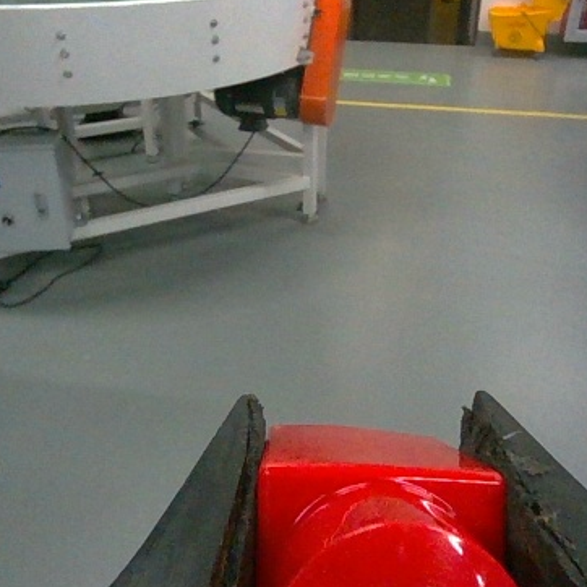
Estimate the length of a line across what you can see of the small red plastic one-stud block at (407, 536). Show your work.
Real size ≈ 3.0 cm
Edge pixels: (258, 536), (503, 536)
Size in pixels = 503 − 258 = 245 px
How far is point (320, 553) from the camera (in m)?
0.067
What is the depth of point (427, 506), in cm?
7.4
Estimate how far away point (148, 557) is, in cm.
6.7
